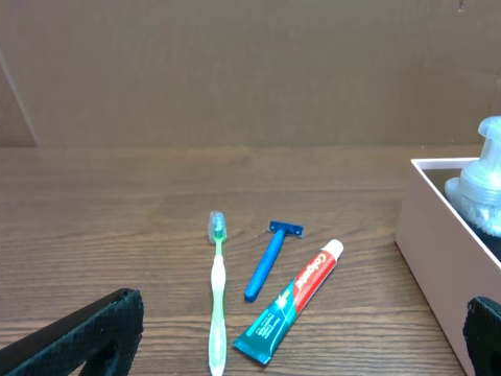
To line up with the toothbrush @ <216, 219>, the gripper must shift left.
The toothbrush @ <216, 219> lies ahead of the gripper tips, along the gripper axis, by 25.4 centimetres.
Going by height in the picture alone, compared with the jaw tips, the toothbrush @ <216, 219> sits higher.
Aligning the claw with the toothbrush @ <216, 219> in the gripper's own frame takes 9.5 centimetres to the left and 12.5 centimetres down.
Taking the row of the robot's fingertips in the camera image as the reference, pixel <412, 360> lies below it.
